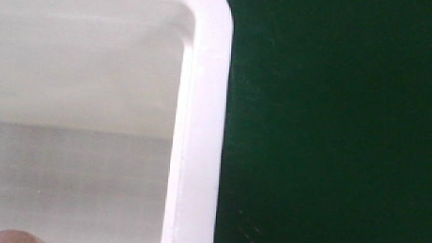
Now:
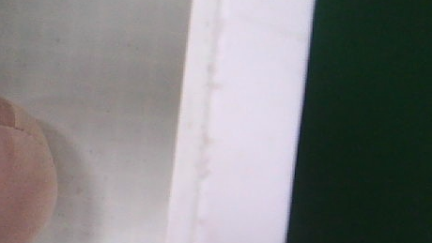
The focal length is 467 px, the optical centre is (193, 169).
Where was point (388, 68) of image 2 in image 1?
[318, 205]
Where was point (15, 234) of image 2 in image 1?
out of view
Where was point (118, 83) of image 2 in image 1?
[116, 218]
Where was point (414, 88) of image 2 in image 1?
[338, 220]
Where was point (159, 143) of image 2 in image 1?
out of view
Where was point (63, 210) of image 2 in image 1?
out of view
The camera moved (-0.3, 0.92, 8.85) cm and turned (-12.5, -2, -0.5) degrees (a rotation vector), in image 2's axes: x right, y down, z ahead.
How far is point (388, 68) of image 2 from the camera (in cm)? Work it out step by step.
Match in image 1: (318, 205)
Lens distortion: small
Corrected for the turn = (318, 205) rotated by (12.5, 2, 0.5) degrees = (337, 104)
Shift in x = 337 - 388 = -51 px
Pixels from centre = 337 - 193 = 144 px
Depth = (focal length × move right - pixels from centre × move ahead) / shift = (467 × (-0.3) - 144 × 8.85) / (-51) = (-140.1 - 1274.4) / (-51) = -1414.5 / (-51) = 27.7 cm
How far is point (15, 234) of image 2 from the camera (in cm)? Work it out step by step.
Match in image 1: out of view, so can't triangulate
Depth ≈ 23.2 cm
